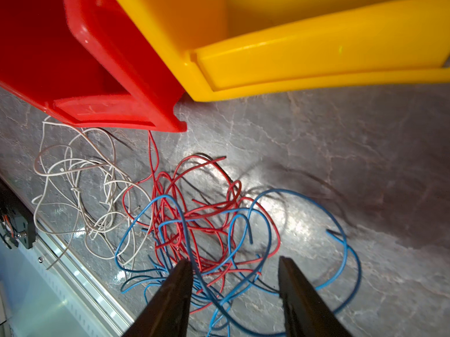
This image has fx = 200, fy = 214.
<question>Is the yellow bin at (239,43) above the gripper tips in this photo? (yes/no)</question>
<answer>yes</answer>
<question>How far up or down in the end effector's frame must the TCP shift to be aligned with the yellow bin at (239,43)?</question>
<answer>9.2 cm up</answer>
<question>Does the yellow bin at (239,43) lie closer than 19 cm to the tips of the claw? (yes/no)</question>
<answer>yes</answer>
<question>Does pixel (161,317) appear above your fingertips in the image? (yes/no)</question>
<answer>no</answer>
